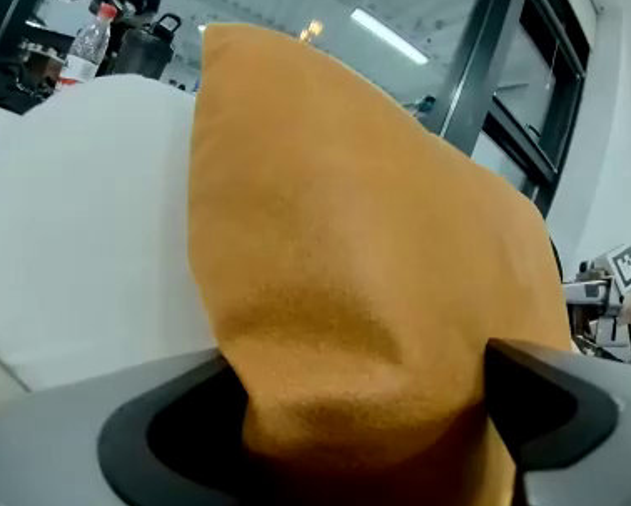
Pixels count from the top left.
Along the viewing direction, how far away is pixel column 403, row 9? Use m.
That's 2.092 m.
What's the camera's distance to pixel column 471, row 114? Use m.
It's roughly 0.725 m from the lens.
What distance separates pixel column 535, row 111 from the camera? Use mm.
The depth is 1117 mm.
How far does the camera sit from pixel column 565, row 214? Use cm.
I'd say 97.3 cm.
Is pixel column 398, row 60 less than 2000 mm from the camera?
Nope.
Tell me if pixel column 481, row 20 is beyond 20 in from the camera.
Yep.
